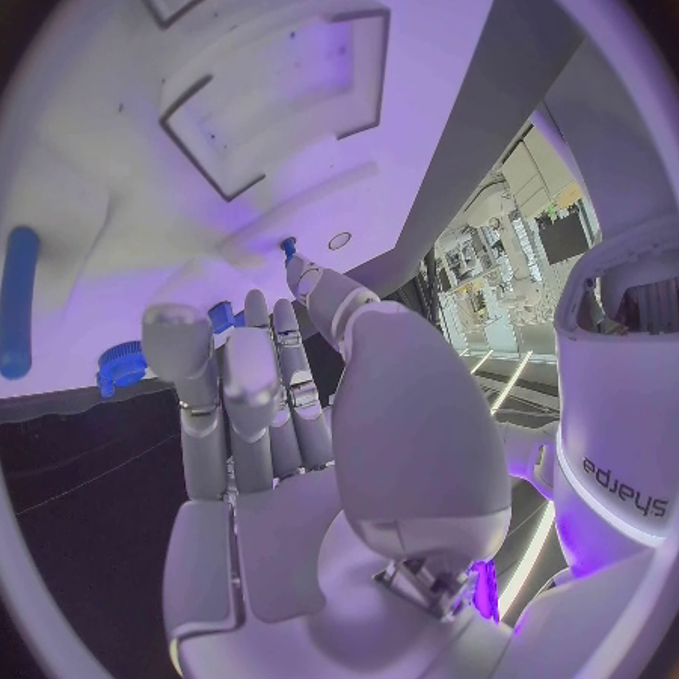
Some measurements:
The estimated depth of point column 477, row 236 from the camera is 281 centimetres.
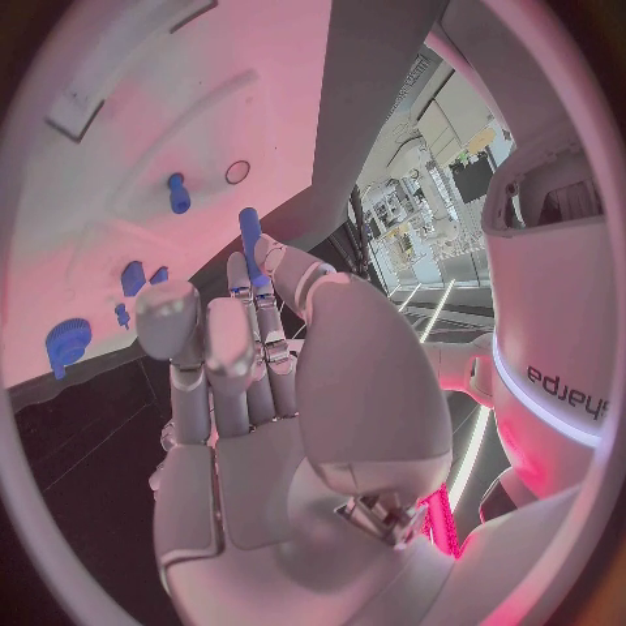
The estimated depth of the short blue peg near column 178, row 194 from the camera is 8 centimetres.
